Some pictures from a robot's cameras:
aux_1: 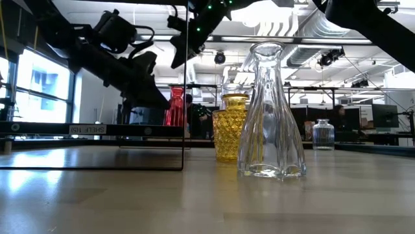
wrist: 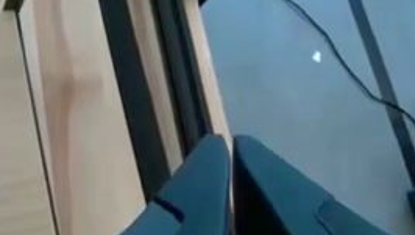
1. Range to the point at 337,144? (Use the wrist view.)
1.66 metres
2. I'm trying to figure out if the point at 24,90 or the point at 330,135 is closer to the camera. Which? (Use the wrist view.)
The point at 24,90
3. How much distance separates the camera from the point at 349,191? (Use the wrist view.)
1.62 metres
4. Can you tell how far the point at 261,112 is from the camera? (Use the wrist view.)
1.56 metres
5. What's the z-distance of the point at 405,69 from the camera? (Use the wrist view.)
1.96 metres
